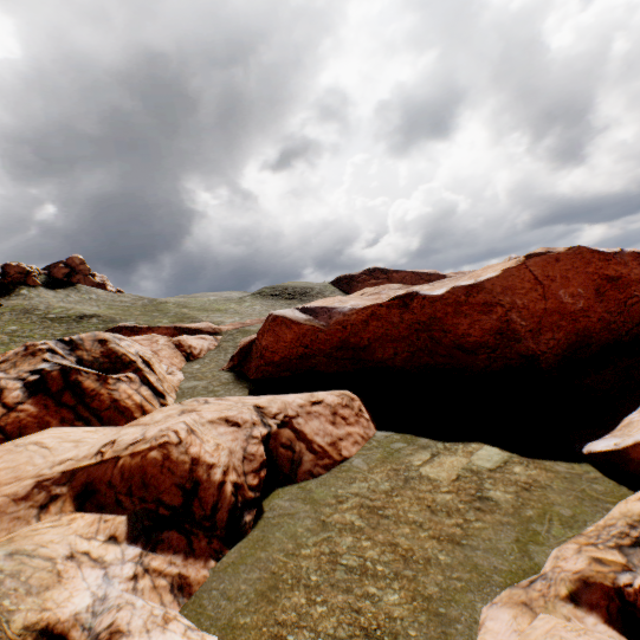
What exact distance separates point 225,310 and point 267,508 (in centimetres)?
5054

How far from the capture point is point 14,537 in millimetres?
10903

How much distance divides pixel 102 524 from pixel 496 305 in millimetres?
25187

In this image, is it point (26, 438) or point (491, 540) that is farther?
point (26, 438)

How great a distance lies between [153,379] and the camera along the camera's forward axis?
26.4 meters

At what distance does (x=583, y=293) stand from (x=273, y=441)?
24.5m

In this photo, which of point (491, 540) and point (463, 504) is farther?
point (463, 504)

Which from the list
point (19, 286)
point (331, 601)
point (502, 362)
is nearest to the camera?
point (331, 601)

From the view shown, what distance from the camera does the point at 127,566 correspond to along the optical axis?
11.0 metres

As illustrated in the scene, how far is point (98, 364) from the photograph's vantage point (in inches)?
971

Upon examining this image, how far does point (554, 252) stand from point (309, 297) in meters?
45.8

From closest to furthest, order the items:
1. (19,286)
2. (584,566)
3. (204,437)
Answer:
(584,566), (204,437), (19,286)

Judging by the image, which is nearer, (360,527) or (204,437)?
(360,527)

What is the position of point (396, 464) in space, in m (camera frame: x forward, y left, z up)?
(18.85, -3.63, -6.88)

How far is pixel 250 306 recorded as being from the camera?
65778mm

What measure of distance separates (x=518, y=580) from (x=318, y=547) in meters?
6.22

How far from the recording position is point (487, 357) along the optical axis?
94.5ft

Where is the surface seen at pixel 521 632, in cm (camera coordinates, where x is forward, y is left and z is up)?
(965, -471, -734)

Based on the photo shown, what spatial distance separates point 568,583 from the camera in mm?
10095

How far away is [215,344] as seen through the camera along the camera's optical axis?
139 feet

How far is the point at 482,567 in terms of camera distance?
12.9 metres

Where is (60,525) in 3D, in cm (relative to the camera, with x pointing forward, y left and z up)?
(1185, 811, -640)

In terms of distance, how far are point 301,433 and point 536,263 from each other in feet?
67.6
